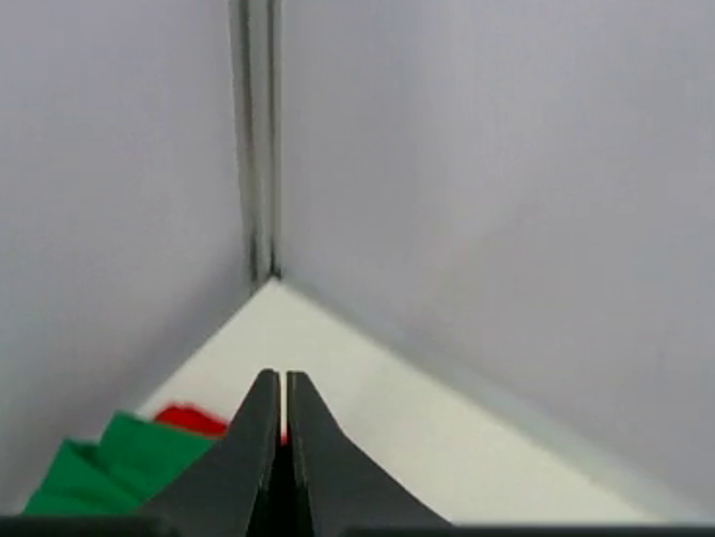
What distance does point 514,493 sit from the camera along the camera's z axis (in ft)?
2.212

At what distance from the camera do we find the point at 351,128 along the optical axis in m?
0.625

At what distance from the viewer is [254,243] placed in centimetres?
78.7

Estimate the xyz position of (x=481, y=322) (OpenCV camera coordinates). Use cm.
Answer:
(10.8, 4.8, 68.3)

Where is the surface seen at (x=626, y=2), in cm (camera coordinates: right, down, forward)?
(14.7, -14.6, 43.6)

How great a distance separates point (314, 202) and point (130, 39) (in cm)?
25.8

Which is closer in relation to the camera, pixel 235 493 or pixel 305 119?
pixel 235 493

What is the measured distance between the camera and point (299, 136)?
66.8 cm

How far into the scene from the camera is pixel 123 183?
0.567 meters

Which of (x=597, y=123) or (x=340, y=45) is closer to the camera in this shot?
(x=597, y=123)

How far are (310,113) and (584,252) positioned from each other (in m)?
0.247

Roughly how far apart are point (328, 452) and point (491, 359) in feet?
2.043

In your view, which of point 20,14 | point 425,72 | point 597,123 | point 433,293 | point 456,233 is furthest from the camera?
point 433,293

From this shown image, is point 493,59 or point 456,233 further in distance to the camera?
point 456,233

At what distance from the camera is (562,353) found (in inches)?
25.34

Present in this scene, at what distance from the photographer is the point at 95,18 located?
1.530 ft

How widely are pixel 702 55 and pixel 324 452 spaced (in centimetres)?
40.3

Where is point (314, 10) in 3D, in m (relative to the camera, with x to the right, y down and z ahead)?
(-0.032, -0.190, 0.568)

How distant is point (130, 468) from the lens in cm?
58.7

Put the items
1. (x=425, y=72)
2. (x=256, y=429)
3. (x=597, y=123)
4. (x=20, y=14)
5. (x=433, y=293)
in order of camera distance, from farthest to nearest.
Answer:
1. (x=433, y=293)
2. (x=425, y=72)
3. (x=597, y=123)
4. (x=20, y=14)
5. (x=256, y=429)

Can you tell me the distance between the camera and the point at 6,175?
46.5 centimetres

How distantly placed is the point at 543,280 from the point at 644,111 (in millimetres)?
171

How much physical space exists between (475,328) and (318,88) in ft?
0.832
